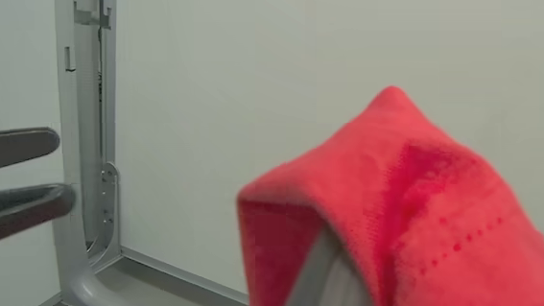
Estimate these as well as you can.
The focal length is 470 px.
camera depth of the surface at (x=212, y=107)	756 mm
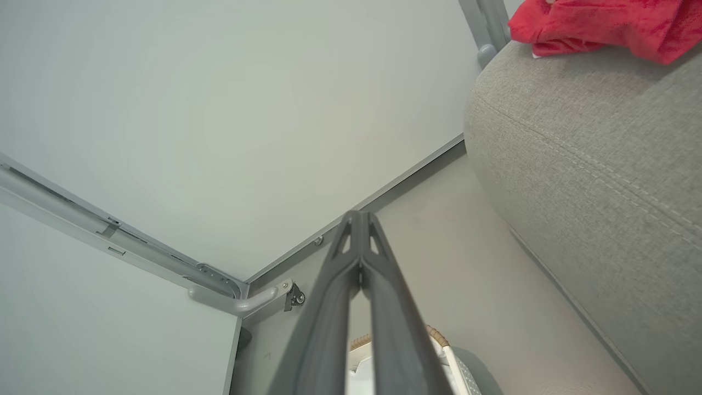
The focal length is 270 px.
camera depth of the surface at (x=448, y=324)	504 mm
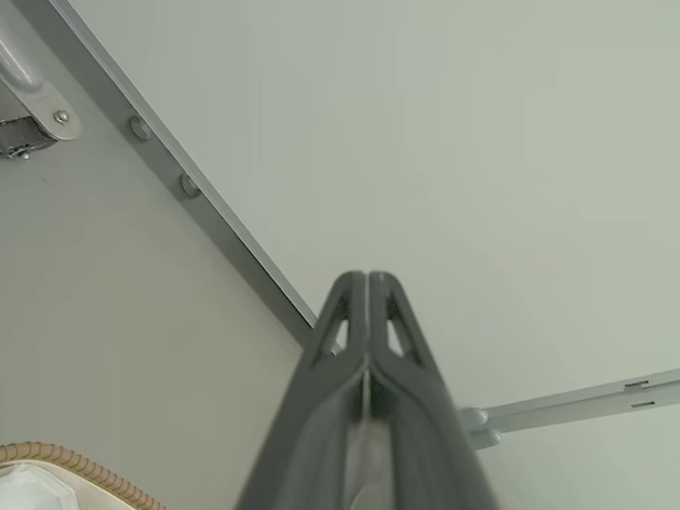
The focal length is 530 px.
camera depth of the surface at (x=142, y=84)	634 mm
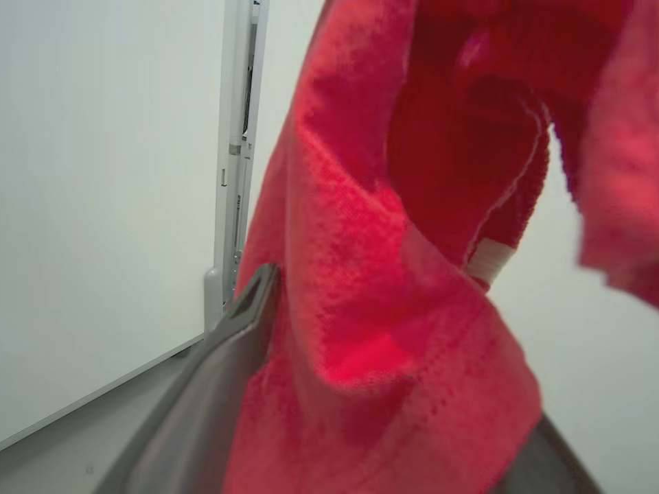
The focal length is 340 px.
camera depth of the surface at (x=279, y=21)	624 mm
